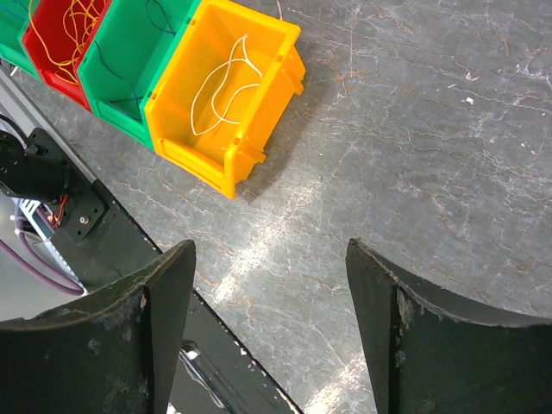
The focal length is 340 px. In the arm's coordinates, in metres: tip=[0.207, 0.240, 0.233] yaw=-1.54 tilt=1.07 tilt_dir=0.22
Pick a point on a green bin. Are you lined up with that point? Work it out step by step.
Green bin: at (139, 36)
Going straight down, the gripper lands at: (340, 255)
Error right in the image ≈ -0.237 m
Error up in the image ≈ 0.283 m
Image right, in the arm's axes = (cos(yaw), sin(yaw)) = (cos(-1.54), sin(-1.54)) = (0.031, -1.000)
Image up, in the arm's axes = (-sin(yaw), cos(yaw)) = (1.000, 0.031)
Move = error right * image right + error up * image up = -0.237 * (0.031, -1.000) + 0.283 * (1.000, 0.031) = (0.276, 0.246) m
New position = tip + move = (0.207, 0.240) + (0.276, 0.246) = (0.483, 0.486) m
Distance to move = sqrt(0.276^2 + 0.246^2) = 0.370 m
Lined up (within 0.02 m)? 0.370 >= 0.02, so no
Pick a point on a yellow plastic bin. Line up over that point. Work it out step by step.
Yellow plastic bin: at (228, 163)
Going straight down, the gripper lands at: (340, 255)
Error right in the image ≈ -0.093 m
Error up in the image ≈ 0.090 m
Image right, in the arm's axes = (cos(yaw), sin(yaw)) = (cos(-1.54), sin(-1.54)) = (0.031, -1.000)
Image up, in the arm's axes = (-sin(yaw), cos(yaw)) = (1.000, 0.031)
Move = error right * image right + error up * image up = -0.093 * (0.031, -1.000) + 0.090 * (1.000, 0.031) = (0.087, 0.096) m
New position = tip + move = (0.207, 0.240) + (0.087, 0.096) = (0.294, 0.336) m
Distance to move = sqrt(0.087^2 + 0.096^2) = 0.130 m
Lined up to begin with (within 0.02 m)? 0.130 >= 0.02, so no
